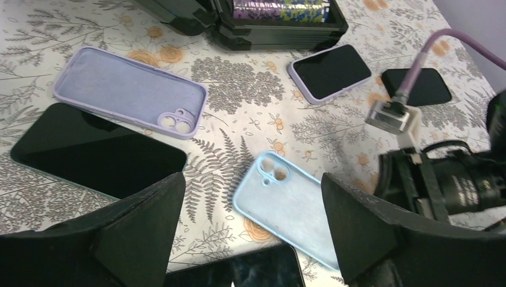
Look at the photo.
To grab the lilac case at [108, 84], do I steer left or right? left
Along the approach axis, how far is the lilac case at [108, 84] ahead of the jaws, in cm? 15.3
